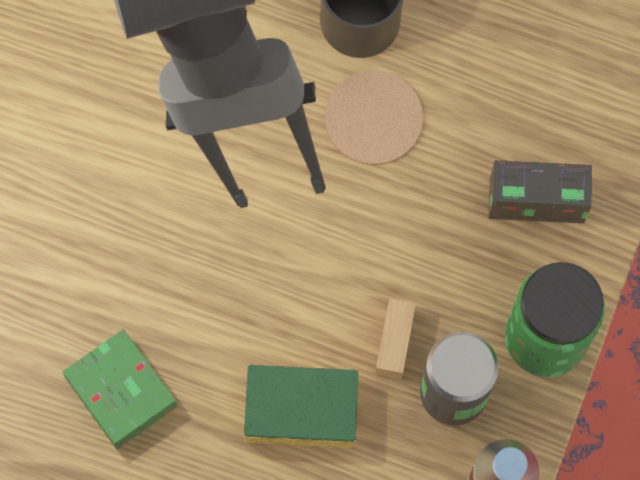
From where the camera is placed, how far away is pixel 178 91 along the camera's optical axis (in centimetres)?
177.1

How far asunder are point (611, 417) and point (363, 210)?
2.554 ft

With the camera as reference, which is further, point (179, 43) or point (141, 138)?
point (141, 138)

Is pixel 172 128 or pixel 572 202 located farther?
pixel 572 202

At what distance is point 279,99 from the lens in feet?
5.787

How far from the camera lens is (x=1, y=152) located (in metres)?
2.288

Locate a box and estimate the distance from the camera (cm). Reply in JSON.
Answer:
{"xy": [540, 191], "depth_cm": 222.1}

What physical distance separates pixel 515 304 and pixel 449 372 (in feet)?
0.298

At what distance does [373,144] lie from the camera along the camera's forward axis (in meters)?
2.290

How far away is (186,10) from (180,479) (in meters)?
0.670

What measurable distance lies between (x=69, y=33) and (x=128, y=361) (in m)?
0.354

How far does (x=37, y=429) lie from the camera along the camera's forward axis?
221.3 centimetres

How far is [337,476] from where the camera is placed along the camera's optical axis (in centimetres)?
220.4

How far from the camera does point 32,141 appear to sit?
7.518 ft

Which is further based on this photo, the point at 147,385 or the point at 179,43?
the point at 147,385

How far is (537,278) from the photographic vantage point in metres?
2.111

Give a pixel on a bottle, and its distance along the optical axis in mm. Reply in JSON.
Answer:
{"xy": [505, 462], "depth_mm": 2080}

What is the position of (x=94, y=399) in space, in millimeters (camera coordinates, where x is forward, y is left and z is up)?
(2190, 215, -152)

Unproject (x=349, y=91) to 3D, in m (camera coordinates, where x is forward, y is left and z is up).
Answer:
(2.305, -0.030, 0.149)
